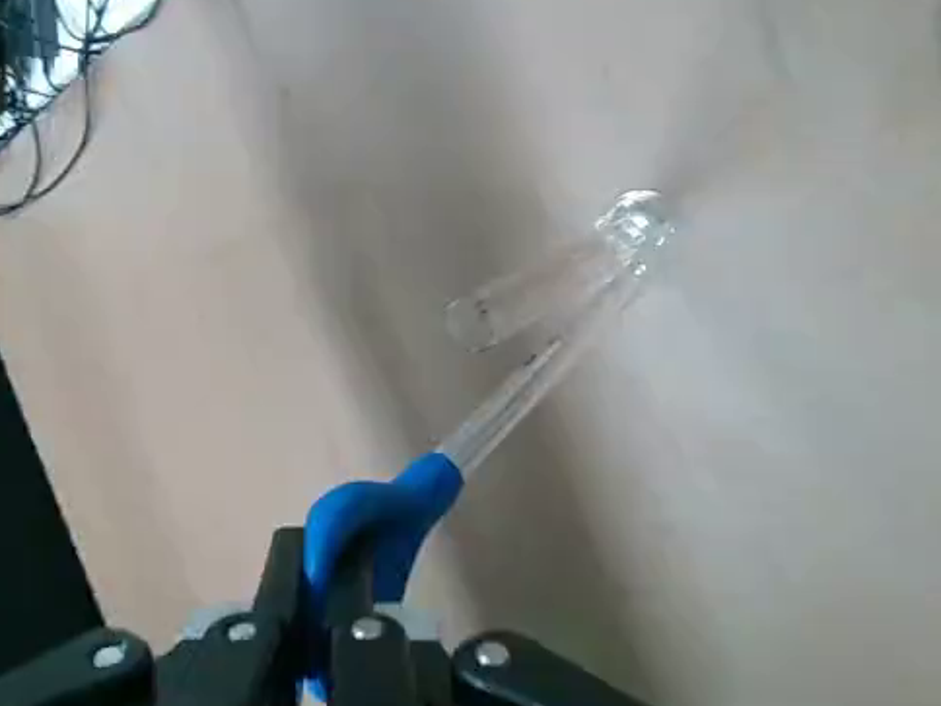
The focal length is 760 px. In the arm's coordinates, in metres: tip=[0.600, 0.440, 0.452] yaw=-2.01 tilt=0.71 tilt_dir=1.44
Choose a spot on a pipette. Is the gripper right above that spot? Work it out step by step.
Pipette: at (385, 516)
Where the gripper would land: (463, 463)
Gap right in the image ≈ 0.008 m (measured parallel to the ground, though from here the point appears left of the landing spot)
Gap up in the image ≈ 0.009 m (measured parallel to the ground, though from here the point appears below the landing spot)
Image right, in the arm's axes = (cos(yaw), sin(yaw)) = (cos(-2.01), sin(-2.01)) = (-0.425, -0.905)
Image up, in the arm's axes = (-sin(yaw), cos(yaw)) = (0.905, -0.425)
Move = gap right × image right + gap up × image up = 0.008 × (-0.425, -0.905) + 0.009 × (0.905, -0.425) = (0.005, -0.011) m
New position = tip + move = (0.600, 0.440) + (0.005, -0.011) = (0.605, 0.429) m
Distance to move = √(0.005² + (-0.011)²) = 0.012 m
Lined up (within 0.02 m)? 0.012 < 0.02, so yes
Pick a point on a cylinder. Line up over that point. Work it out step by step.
Cylinder: at (558, 279)
Where the gripper would land: (463, 463)
Gap right in the image ≈ -0.097 m (measured parallel to the ground, though from here the point appears right of the landing spot)
Gap up in the image ≈ -0.029 m (measured parallel to the ground, though from here the point appears above the landing spot)
Image right, in the arm's axes = (cos(yaw), sin(yaw)) = (cos(-2.01), sin(-2.01)) = (-0.425, -0.905)
Image up, in the arm's axes = (-sin(yaw), cos(yaw)) = (0.905, -0.425)
Move = gap right × image right + gap up × image up = -0.097 × (-0.425, -0.905) + (-0.029) × (0.905, -0.425) = (0.015, 0.100) m
New position = tip + move = (0.600, 0.440) + (0.015, 0.100) = (0.615, 0.540) m
Distance to move = √(0.015² + 0.100²) = 0.101 m
Already lined up (within 0.02 m)? 0.101 ≥ 0.02, so no
